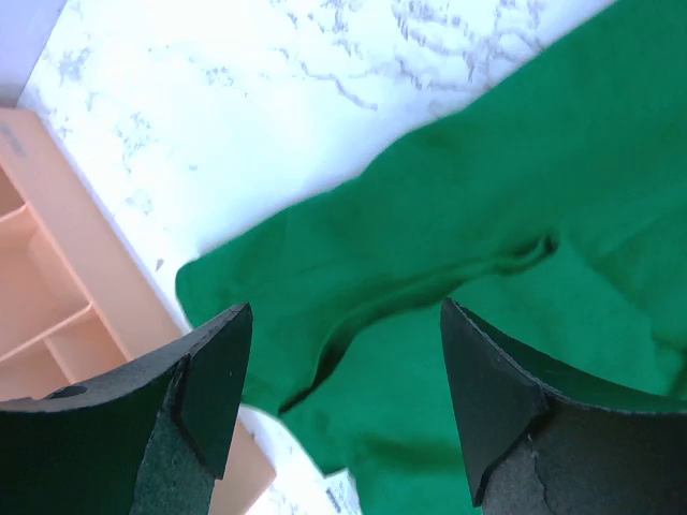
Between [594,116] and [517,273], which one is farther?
[517,273]

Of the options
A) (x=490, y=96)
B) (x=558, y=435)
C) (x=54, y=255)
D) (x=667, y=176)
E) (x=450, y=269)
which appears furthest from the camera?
(x=54, y=255)

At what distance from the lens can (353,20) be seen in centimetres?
19.2

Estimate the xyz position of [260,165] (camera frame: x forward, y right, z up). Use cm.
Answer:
(23.2, -4.9, 5.1)

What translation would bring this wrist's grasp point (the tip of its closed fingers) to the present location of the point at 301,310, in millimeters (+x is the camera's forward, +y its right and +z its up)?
(80, -25, -9)

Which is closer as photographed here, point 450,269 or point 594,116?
point 594,116

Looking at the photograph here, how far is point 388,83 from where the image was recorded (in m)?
0.191

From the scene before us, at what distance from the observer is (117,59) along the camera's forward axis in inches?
10.24

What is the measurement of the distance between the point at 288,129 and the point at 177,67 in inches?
3.28

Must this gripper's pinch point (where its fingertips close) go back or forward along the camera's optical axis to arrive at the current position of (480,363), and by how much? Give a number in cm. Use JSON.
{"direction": "back", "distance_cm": 4.5}

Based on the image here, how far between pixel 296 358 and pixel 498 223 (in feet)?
0.440

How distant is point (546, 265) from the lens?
0.561 feet

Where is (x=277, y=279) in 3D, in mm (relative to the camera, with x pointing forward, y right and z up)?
(227, -39, -11)

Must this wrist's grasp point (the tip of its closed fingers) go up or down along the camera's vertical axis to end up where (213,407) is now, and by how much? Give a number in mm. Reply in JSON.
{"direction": "down", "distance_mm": 19}

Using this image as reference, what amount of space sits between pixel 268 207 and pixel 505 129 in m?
0.130

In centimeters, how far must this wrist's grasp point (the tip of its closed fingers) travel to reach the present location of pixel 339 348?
8.0

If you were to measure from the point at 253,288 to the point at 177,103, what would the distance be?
0.120 meters

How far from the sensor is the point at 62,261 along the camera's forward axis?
0.262 meters

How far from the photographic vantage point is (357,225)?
20.1 cm

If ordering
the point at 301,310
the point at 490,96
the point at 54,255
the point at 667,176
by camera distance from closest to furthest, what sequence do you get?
the point at 667,176 → the point at 490,96 → the point at 301,310 → the point at 54,255

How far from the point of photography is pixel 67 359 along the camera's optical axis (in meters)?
0.257

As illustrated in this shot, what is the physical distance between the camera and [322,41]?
0.200 meters

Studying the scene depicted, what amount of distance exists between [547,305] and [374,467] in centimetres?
12.7

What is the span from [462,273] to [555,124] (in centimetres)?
7.0

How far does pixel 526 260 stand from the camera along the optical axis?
175 millimetres

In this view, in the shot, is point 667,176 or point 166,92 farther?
point 166,92

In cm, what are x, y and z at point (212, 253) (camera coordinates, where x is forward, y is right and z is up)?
(24.1, -7.9, 0.3)
